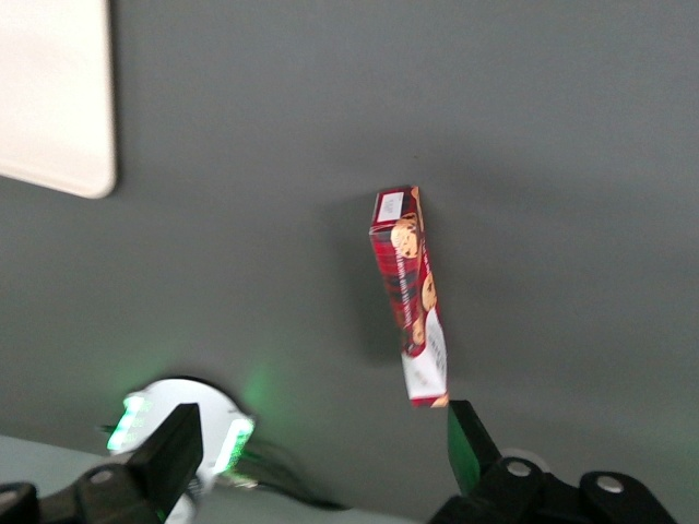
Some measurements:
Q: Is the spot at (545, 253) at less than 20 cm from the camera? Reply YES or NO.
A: NO
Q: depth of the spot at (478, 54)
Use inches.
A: 14.2 in
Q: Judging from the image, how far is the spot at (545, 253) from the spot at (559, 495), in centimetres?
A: 39.6 cm
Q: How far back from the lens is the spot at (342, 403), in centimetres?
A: 60.2 cm
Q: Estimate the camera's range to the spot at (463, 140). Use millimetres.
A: 400 mm
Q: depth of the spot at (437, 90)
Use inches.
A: 14.9 in
